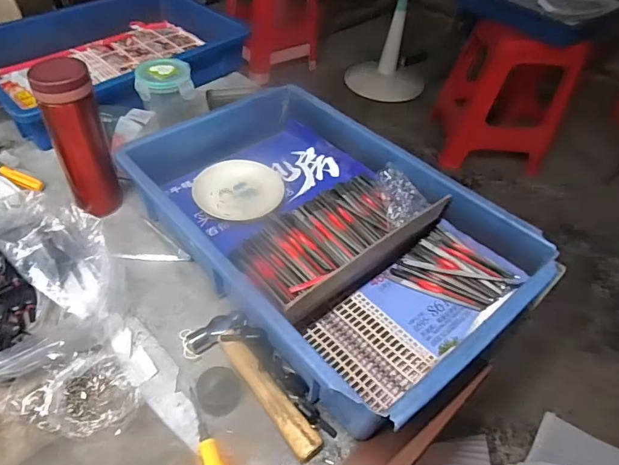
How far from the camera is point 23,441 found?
351 mm

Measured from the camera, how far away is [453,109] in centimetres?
181.7

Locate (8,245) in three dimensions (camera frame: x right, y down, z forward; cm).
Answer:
(-31.2, 1.3, 42.3)

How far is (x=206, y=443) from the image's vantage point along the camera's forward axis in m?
0.361

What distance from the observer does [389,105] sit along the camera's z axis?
2274mm

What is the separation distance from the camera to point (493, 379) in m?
1.383

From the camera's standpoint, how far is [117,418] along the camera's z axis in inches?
14.56

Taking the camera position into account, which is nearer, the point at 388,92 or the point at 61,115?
the point at 61,115

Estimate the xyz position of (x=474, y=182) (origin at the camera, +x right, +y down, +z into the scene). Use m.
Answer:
(0.643, -0.196, 1.845)

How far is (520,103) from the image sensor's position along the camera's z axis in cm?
204.9

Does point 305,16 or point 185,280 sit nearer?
point 185,280

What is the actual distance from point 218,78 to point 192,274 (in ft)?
1.426

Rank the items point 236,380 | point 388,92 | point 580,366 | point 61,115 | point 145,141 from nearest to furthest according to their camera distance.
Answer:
1. point 236,380
2. point 61,115
3. point 145,141
4. point 580,366
5. point 388,92

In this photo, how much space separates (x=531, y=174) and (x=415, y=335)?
5.235 ft

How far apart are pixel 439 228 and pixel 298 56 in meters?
1.811

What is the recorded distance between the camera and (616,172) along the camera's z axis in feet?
6.431

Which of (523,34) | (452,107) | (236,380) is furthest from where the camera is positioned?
(452,107)

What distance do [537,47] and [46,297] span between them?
5.351 ft

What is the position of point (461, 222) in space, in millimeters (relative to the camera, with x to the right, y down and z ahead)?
(172, -11, 536)

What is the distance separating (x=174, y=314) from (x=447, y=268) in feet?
1.022

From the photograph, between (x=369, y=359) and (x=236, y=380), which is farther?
(x=369, y=359)

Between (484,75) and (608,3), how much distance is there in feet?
1.311

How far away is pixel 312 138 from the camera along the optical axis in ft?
2.182
